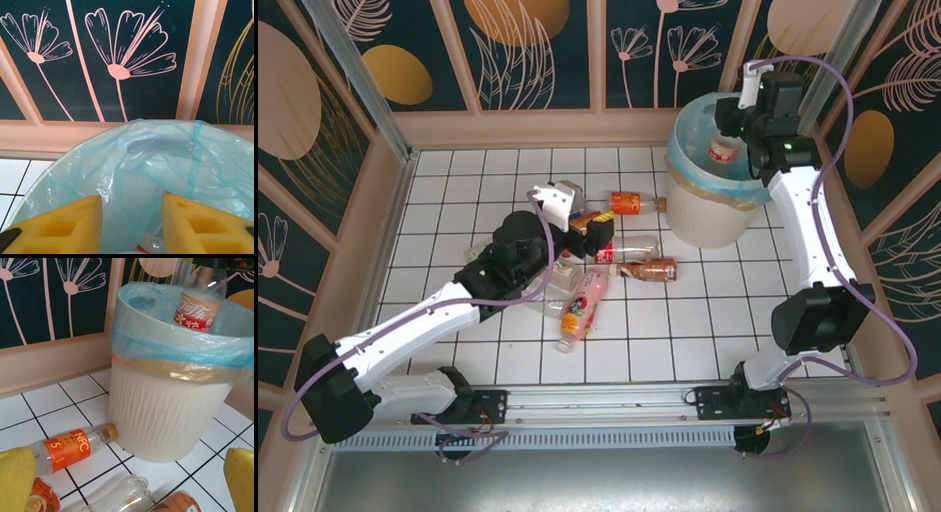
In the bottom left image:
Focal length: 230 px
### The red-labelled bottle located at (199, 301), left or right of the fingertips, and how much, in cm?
10.1 centimetres to the right, more or less.

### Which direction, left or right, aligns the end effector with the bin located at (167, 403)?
I'm going with right.

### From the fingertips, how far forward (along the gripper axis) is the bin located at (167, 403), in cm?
Looks like 23.3 centimetres.

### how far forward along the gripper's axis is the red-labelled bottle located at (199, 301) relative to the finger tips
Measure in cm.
26.6 centimetres more.

